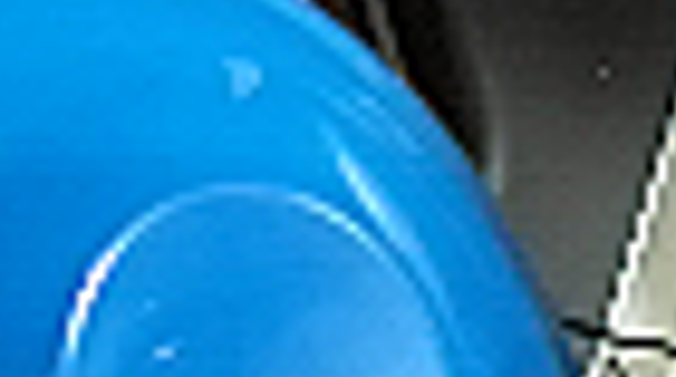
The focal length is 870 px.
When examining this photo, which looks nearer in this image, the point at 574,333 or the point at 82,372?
the point at 82,372

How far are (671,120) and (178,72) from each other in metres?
0.30

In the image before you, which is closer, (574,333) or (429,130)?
(429,130)

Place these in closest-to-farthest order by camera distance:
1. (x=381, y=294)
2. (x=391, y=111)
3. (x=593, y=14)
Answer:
(x=391, y=111), (x=381, y=294), (x=593, y=14)

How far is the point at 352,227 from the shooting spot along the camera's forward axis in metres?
0.16

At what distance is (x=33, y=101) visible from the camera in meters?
0.17

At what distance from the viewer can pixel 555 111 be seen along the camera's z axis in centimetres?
42.4

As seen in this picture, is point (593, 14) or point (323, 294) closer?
point (323, 294)

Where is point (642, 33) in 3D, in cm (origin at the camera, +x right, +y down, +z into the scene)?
(14.4, -7.3, 39.8)

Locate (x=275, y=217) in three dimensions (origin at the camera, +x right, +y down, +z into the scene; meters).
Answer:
(-0.012, 0.005, 0.174)

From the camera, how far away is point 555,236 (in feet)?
1.42

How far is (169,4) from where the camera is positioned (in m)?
0.14

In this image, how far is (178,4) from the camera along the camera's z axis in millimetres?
139

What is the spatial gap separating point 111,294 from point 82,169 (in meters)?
0.03

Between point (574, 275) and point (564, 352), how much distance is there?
336mm

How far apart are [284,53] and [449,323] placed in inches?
2.00

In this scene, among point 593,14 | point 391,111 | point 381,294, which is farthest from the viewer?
point 593,14

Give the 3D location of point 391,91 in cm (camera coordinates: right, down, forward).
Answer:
(0.7, -1.3, 11.9)

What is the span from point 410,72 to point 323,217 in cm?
30.0

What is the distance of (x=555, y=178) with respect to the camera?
0.43m

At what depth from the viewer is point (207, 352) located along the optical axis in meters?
0.18

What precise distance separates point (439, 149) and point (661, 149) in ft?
1.02

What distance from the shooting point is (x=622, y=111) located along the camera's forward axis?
0.41m
